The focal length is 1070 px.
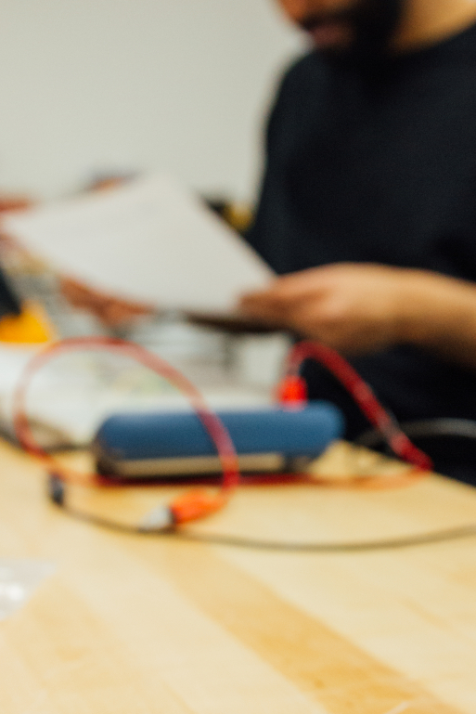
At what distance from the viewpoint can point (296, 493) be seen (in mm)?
983

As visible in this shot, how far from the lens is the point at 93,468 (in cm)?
104

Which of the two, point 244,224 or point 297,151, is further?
point 244,224

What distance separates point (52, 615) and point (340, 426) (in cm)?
54

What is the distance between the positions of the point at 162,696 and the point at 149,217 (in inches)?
34.2

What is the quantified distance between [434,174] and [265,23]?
12.0 feet

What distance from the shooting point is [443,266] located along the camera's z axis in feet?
4.71

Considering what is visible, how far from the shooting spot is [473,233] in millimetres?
1416

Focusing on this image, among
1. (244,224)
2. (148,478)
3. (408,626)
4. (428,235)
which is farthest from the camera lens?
(244,224)

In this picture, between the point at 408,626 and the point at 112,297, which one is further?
the point at 112,297

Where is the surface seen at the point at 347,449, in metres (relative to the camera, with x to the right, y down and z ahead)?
(0.12, 0.10, 1.18)

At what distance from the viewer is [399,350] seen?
143 centimetres

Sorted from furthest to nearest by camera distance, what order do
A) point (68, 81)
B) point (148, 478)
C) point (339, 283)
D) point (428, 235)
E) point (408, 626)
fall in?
point (68, 81)
point (428, 235)
point (339, 283)
point (148, 478)
point (408, 626)

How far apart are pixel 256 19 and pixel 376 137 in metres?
3.55

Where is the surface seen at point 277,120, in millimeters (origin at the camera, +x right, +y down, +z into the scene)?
(64, -385, 1790)

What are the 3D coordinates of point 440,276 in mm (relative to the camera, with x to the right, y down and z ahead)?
(263, -104, 1416)

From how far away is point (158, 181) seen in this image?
138cm

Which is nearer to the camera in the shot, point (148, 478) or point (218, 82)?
point (148, 478)

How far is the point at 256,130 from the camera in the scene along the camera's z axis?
4.90 meters

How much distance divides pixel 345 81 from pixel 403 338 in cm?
52

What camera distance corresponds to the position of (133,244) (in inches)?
51.7

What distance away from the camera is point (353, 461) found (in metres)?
1.12

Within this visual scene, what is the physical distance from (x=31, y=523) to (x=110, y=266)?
50 cm
